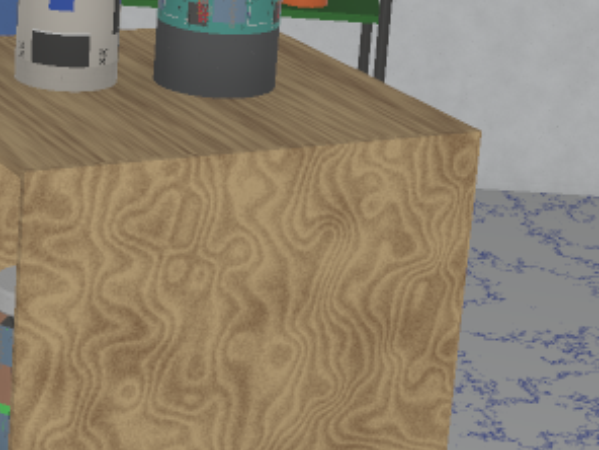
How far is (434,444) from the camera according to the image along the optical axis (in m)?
1.267

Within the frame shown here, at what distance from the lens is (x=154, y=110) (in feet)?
3.921

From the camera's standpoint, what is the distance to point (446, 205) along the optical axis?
3.973 feet

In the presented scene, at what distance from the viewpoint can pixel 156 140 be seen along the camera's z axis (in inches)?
44.76

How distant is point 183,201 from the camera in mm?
1118

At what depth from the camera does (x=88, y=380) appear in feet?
3.687
